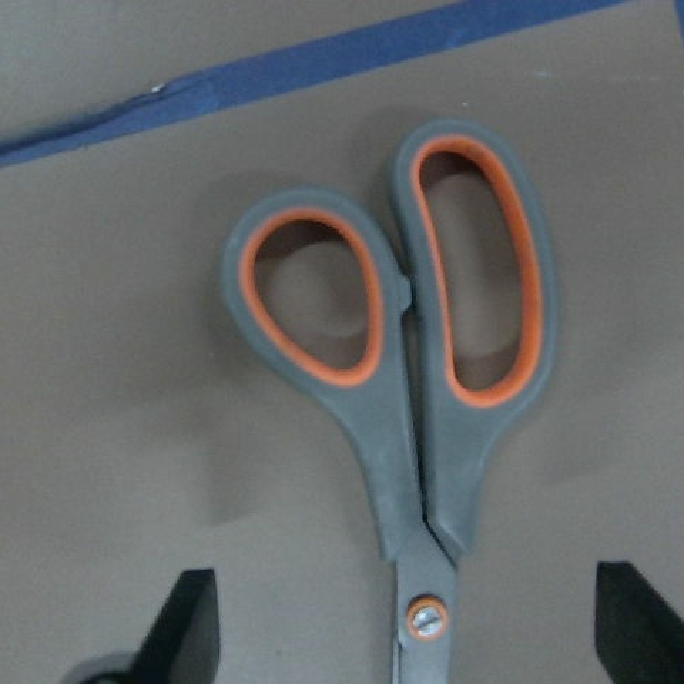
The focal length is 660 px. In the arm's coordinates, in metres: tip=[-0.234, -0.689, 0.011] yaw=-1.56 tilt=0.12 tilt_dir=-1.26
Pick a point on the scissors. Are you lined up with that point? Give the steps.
Scissors: at (401, 443)
Where the gripper would land: (400, 576)
Gap right in the picture ~ -0.001 m
Gap up in the picture ~ 0.035 m
Picture right, in the arm's axes = (cos(yaw), sin(yaw)) = (cos(-1.56), sin(-1.56)) = (0.011, -1.000)
Picture up, in the arm's axes = (-sin(yaw), cos(yaw)) = (1.000, 0.011)
Move = gap right * picture right + gap up * picture up = -0.001 * (0.011, -1.000) + 0.035 * (1.000, 0.011) = (0.035, 0.001) m
New position = tip + move = (-0.234, -0.689) + (0.035, 0.001) = (-0.199, -0.688) m
Distance to move = sqrt(0.035**2 + 0.001**2) = 0.035 m
Lined up (within 0.02 m)? 0.035 >= 0.02, so no
